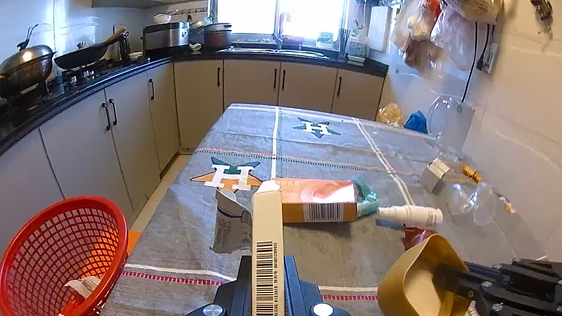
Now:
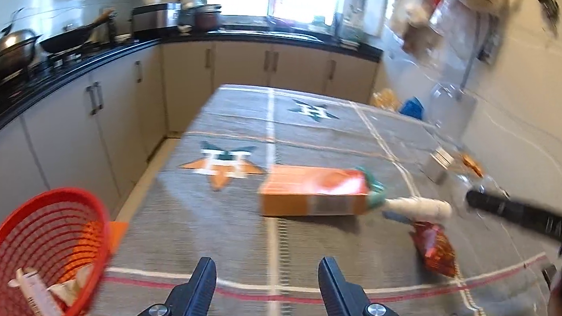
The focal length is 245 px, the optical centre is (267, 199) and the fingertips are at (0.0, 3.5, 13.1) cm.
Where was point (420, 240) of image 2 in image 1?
[410, 245]
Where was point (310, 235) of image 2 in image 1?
[305, 240]
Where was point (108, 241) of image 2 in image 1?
[124, 244]
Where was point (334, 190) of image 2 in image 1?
[326, 199]
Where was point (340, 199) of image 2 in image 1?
[331, 207]
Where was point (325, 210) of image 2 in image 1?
[318, 217]
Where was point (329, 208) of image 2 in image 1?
[322, 215]
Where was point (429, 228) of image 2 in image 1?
[418, 233]
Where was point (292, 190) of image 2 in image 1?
[288, 199]
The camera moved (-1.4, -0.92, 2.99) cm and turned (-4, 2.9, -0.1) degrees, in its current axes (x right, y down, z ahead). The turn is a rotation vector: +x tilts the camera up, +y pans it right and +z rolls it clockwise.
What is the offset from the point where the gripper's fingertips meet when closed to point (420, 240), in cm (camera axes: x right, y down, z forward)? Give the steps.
In image 1: (410, 245)
Lens distortion: too large to triangulate
Depth ≈ 22.2 cm
Right of the camera ≈ 16.3 cm
Down from the camera ≈ 4.4 cm
From the fingertips = (right, down, depth) - fingertips = (16.3, 4.4, 22.2) - (0.0, 3.5, 13.1) = (16.3, 0.9, 9.1) cm
Between the fingers? no
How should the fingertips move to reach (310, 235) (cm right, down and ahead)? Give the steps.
In image 1: (305, 240)
Lens distortion: small
With the camera's turn undone = (305, 240) rotated by (4, -2.9, 0.1) degrees = (292, 222)
Parallax in x = 292 - 310 = -18 px
Pixels from centre = 292 - 267 = 25 px
Depth = (focal length × move right - pixels from centre × move ahead) / parallax = (245 × (-1.4) - 25 × 2.99) / (-18) = (-343 - 74.75) / (-18) = -417.75 / (-18) = 23.2 cm
Right of the camera = (x - centre x) × depth / focal length = (310 - 267) × 23.2 / 245 = 4.1 cm
Down from the camera = (y - centre y) × depth / focal length = (235 - 199) × 23.2 / 245 = 3.4 cm
From the fingertips = (right, down, depth) - fingertips = (4.1, 3.4, 23.2) - (0.0, 3.5, 13.1) = (4.1, -0.1, 10.1) cm
Between the fingers? no
